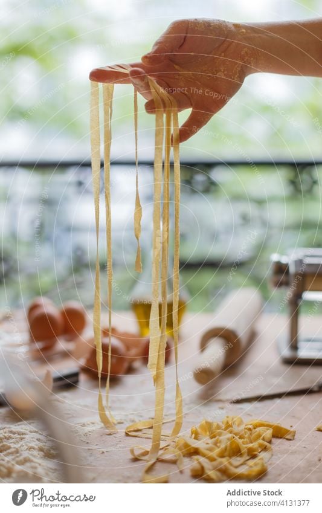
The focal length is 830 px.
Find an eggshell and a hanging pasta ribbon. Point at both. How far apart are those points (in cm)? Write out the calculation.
Eggshell: pixel (115, 359), depth ≈ 98.7 cm
Hanging pasta ribbon: pixel (97, 225), depth ≈ 86.4 cm
Difference across the image ≈ 15.5 cm
Depth difference = 98.7 - 86.4 = 12.3 cm
Total distance = √(difference across the image² + depth difference²) = √(15.5² + 12.3²) = 19.8 cm
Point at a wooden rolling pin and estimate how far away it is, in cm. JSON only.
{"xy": [228, 333], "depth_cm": 101.9}
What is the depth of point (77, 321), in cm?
114.6
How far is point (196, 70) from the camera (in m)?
0.944
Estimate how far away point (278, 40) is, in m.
0.966
